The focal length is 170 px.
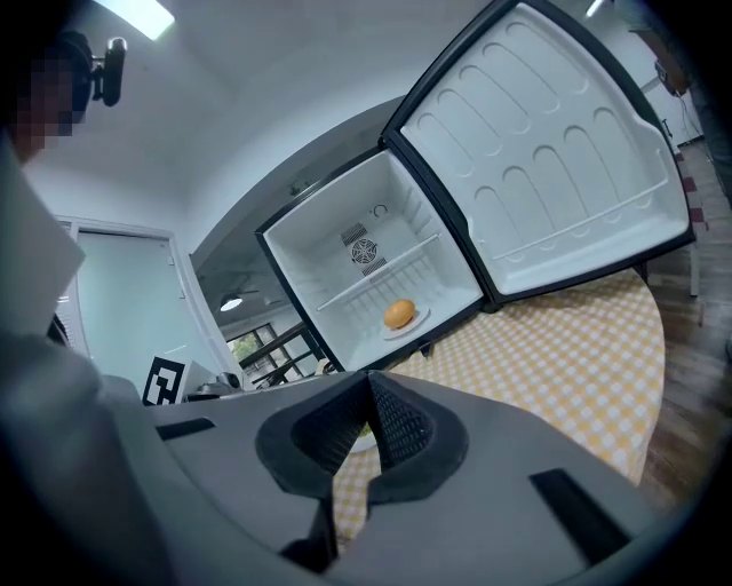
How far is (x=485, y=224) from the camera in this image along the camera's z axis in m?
0.273

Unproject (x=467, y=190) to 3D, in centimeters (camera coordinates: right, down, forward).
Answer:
(18.4, -18.3, 27.0)

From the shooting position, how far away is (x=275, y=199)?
2338 millimetres

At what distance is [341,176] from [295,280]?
11.27 inches

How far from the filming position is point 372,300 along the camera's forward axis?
620mm

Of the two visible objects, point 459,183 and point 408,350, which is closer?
point 459,183

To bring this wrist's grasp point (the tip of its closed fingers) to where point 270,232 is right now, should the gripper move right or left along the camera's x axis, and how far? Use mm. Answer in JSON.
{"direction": "left", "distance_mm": 249}

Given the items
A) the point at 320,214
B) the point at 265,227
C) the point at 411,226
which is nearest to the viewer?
the point at 265,227

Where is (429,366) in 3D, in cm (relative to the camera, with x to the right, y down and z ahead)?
(13.0, 16.5, 33.8)

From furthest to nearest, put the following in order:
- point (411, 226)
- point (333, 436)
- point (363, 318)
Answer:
point (363, 318) > point (411, 226) > point (333, 436)

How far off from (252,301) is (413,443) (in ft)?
14.077

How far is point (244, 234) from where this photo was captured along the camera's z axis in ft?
8.368

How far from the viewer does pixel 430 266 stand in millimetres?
586

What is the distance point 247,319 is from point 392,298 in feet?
13.663

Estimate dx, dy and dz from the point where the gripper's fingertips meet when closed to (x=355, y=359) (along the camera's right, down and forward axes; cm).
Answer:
(-2.7, 13.5, 33.3)

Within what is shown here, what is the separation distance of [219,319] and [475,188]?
494.2 centimetres

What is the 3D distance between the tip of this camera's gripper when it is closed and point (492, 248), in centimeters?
32.0

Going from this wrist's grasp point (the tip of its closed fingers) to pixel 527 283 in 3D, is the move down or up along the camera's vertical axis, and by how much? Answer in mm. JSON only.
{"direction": "up", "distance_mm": 63}

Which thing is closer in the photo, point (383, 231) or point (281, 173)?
point (383, 231)

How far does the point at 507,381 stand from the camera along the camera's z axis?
0.187 meters

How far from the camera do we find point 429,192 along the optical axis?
335mm

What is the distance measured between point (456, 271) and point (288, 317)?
3608 mm

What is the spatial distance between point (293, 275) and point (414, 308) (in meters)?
0.340

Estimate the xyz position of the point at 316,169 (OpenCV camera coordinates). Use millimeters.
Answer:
(-742, -1712, 2143)

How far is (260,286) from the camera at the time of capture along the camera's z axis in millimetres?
3430

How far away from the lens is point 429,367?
334 mm

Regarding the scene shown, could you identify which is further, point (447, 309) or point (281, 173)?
point (281, 173)
